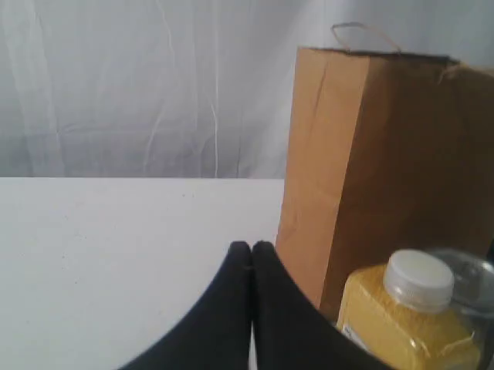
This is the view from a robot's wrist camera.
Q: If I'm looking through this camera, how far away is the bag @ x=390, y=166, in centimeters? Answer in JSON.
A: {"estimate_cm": 35.4}
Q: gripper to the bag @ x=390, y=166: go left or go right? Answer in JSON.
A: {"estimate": "right"}
